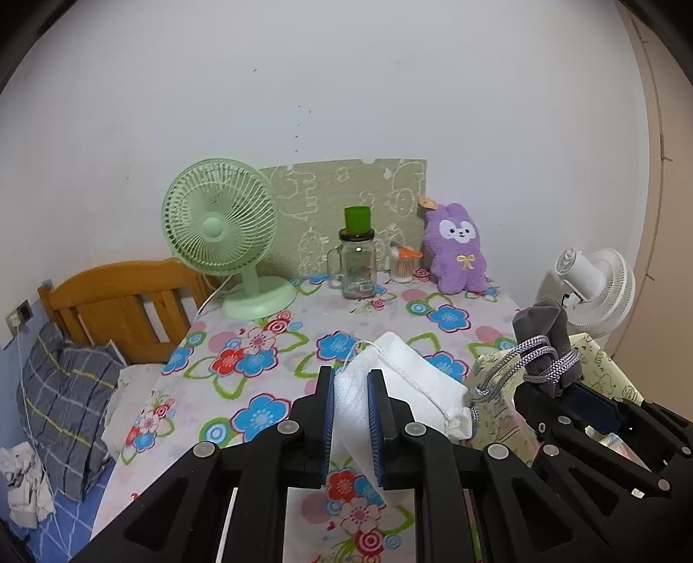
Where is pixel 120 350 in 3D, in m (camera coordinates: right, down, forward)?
(-0.833, 0.229, 0.722)

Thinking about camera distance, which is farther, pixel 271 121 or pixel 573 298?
pixel 573 298

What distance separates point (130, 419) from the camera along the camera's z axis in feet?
1.201

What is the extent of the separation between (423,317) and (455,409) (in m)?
0.386

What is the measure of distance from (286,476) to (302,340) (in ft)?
1.344

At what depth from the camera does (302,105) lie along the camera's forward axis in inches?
20.65

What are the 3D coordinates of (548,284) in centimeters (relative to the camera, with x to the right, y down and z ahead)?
(69.0, -0.7, 75.1)

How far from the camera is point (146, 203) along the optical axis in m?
0.578

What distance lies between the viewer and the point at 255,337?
478 millimetres

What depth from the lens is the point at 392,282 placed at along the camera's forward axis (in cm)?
63.9

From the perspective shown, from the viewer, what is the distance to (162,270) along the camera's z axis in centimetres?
62.8

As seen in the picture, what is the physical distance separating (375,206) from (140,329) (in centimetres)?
82.9

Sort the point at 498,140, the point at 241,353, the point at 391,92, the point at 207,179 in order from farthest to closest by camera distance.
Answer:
the point at 498,140 → the point at 391,92 → the point at 241,353 → the point at 207,179

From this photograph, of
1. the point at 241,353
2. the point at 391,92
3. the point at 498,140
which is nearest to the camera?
the point at 241,353

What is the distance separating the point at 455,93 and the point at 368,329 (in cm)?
59.6

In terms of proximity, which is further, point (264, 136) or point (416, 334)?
point (264, 136)

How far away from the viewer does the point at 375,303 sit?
1.826ft

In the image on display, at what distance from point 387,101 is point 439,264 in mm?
397

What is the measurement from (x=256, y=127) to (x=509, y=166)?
0.643 meters

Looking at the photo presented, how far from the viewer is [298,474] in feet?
0.196

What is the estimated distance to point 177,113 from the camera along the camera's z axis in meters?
0.490

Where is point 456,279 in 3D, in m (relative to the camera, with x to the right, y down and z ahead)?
(0.236, -0.008, 0.557)

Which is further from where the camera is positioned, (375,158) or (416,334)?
(375,158)
